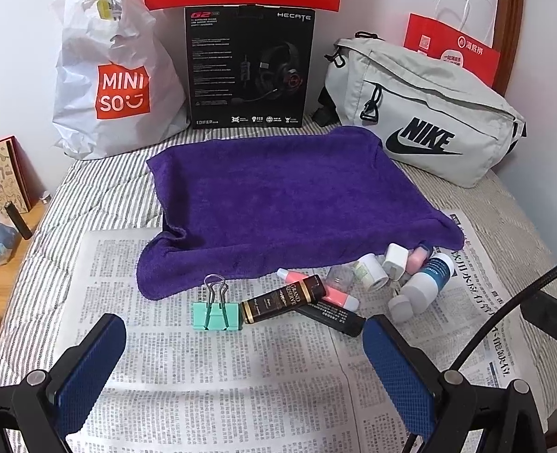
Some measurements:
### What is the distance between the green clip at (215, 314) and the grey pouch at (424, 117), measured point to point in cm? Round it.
44cm

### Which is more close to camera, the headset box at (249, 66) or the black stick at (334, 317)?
the black stick

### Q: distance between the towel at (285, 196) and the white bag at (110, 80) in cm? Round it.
31cm

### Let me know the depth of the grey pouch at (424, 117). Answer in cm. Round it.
41cm

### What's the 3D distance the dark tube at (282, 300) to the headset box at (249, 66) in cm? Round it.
38cm

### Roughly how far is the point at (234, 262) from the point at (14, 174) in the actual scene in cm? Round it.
69cm

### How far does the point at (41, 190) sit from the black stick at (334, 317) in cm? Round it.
80cm

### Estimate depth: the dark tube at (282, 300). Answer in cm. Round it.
25cm

